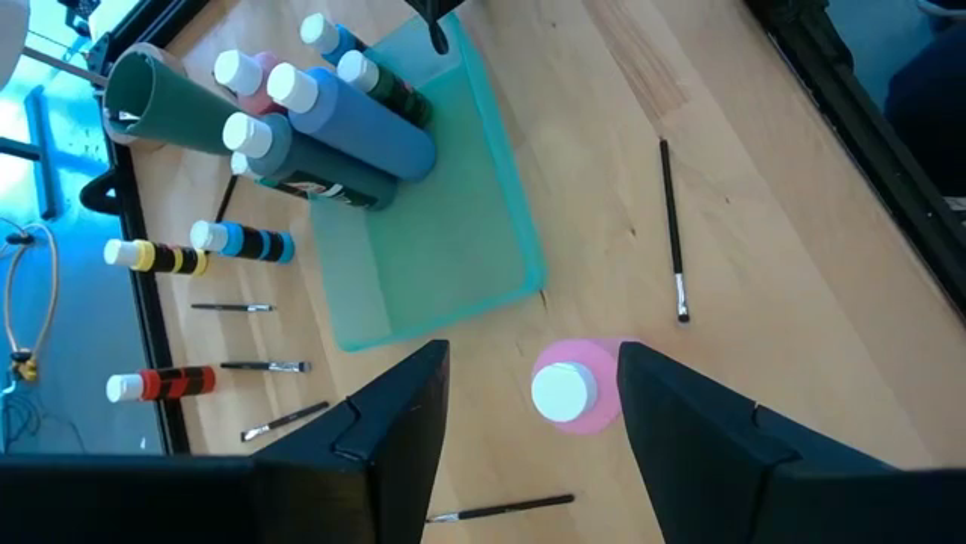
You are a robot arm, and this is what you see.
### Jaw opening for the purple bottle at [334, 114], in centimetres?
4.8 centimetres

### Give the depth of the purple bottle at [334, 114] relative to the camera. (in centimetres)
35.3 centimetres

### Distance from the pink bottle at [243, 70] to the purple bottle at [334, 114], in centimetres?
7.9 centimetres

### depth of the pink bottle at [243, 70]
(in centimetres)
36.0 centimetres

